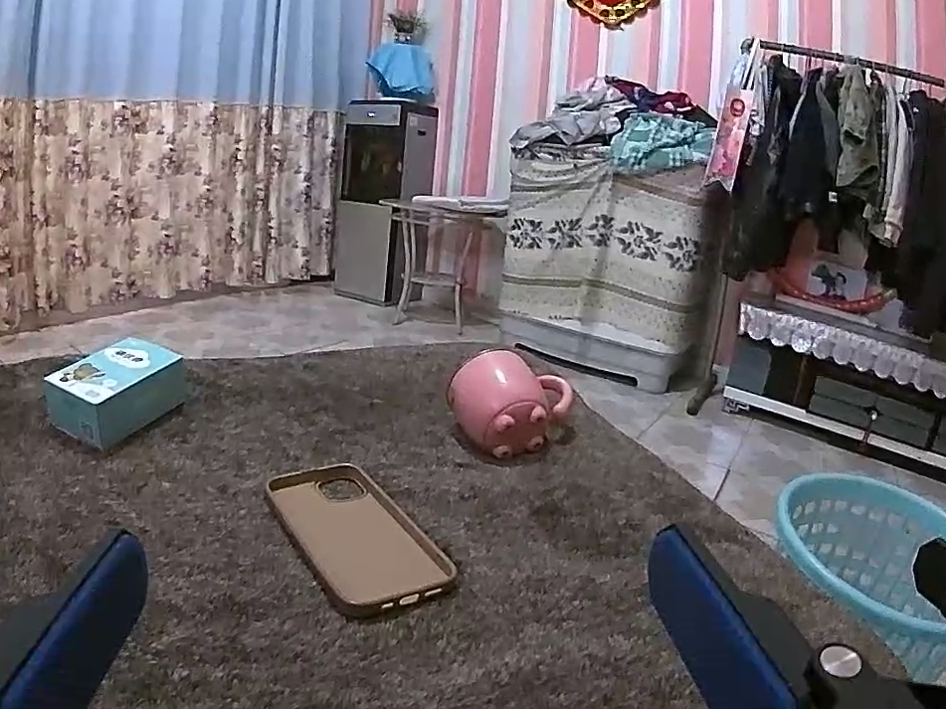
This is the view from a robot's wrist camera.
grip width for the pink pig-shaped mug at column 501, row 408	3.5 inches
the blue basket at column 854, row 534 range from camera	18.9 inches
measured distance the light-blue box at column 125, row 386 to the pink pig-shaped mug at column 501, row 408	11.8 inches
